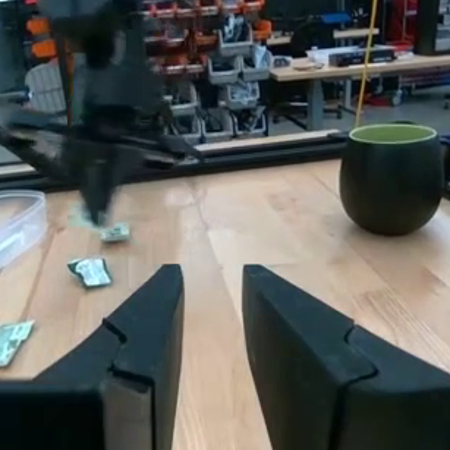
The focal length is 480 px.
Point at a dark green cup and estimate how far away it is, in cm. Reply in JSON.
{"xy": [397, 164], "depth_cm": 46.5}
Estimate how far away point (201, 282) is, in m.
0.460
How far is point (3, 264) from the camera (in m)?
0.533
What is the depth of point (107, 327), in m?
0.074
